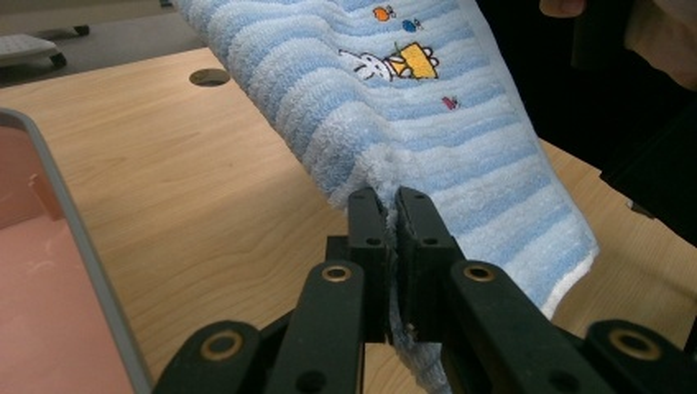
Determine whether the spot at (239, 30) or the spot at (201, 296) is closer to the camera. That's the spot at (239, 30).
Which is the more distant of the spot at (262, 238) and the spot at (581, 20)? I think the spot at (262, 238).
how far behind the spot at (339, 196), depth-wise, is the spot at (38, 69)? The spot at (38, 69) is 133.5 cm farther back.
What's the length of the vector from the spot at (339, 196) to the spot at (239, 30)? roughly 8.3 cm
